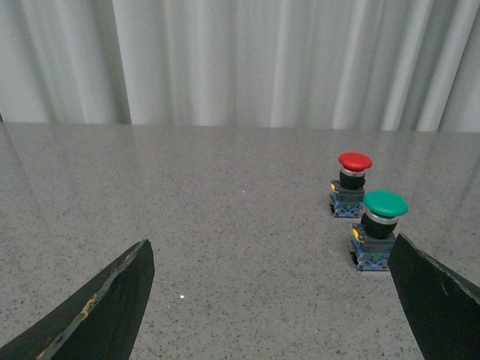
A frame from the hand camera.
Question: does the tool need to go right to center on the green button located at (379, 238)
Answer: yes

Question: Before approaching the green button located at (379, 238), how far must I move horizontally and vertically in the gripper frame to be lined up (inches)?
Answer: 4.8 in to the right, 4.6 in down.

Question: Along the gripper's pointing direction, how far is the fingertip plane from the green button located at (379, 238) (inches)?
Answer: Roughly 5.4 in.

